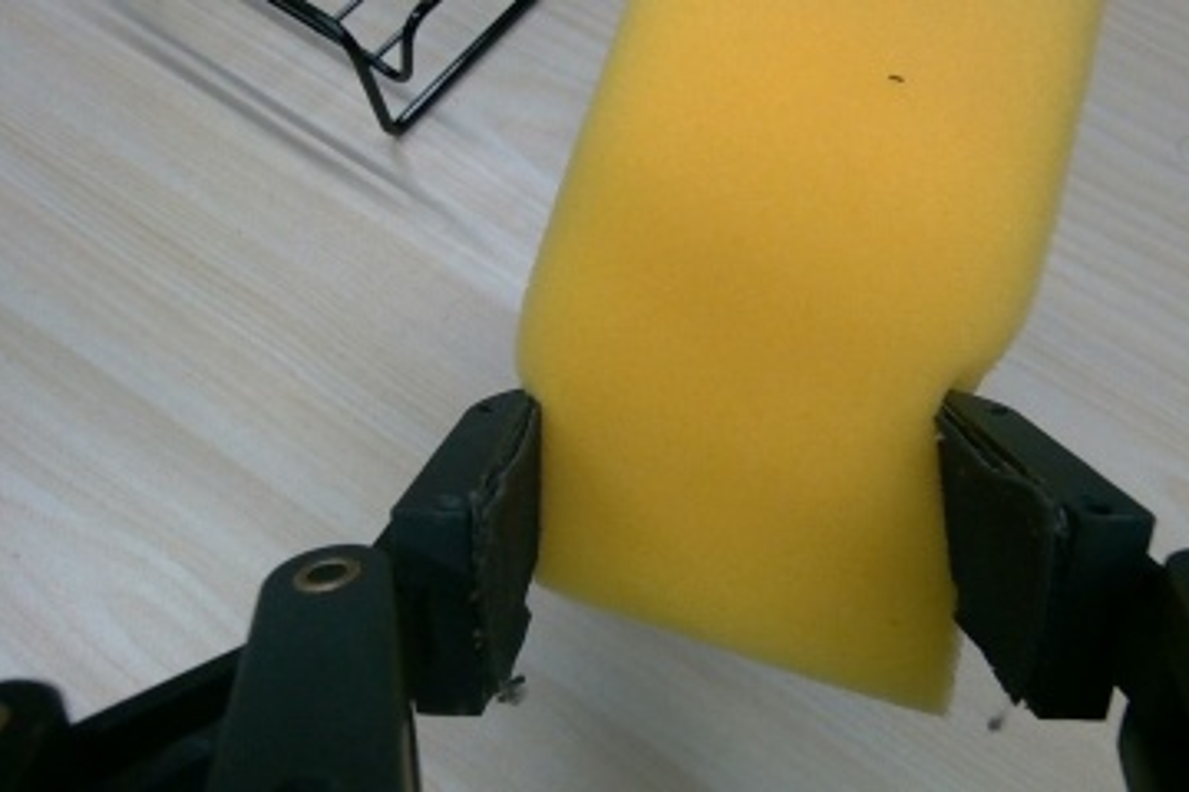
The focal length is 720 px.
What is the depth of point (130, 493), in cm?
19.4
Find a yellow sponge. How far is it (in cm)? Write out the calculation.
Location: (791, 268)
Endpoints: (543, 251), (998, 352)
Apparent size = sqrt((998 - 543)^2 + (352 - 251)^2) = 466 px
Real size ≈ 6.6 cm
Depth = focal length * real size / apparent size = 720 * 6.6 / 466 = 10.2 cm
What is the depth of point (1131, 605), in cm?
6.9
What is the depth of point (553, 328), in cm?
10.3
